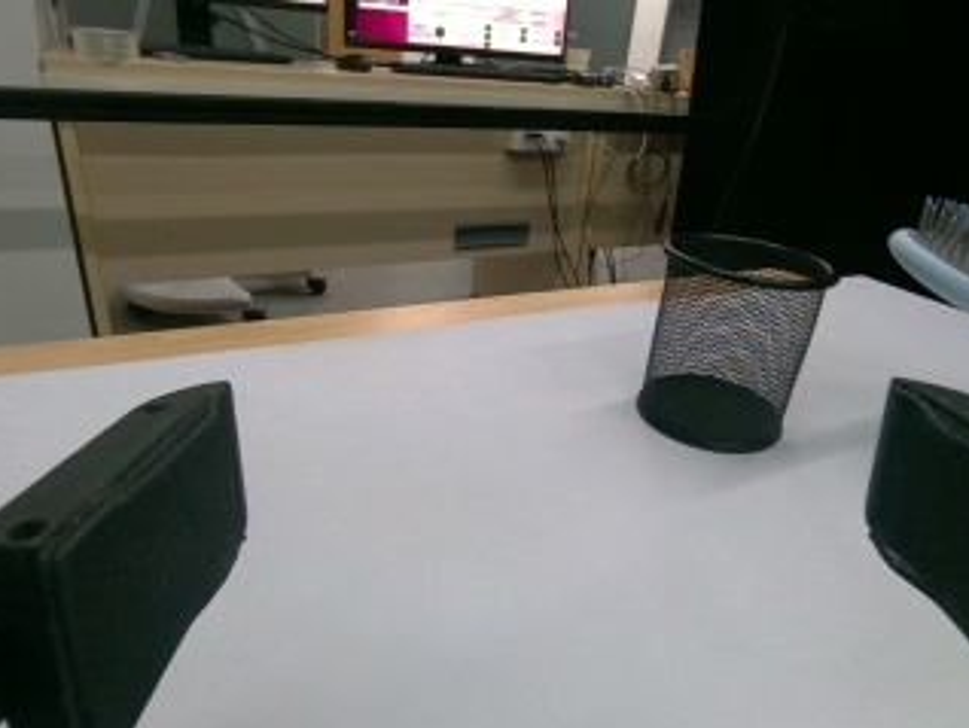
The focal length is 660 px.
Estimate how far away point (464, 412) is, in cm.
37.3
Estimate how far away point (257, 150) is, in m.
1.352
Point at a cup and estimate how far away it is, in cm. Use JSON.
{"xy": [738, 312], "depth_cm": 32.4}
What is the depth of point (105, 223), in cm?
129.0
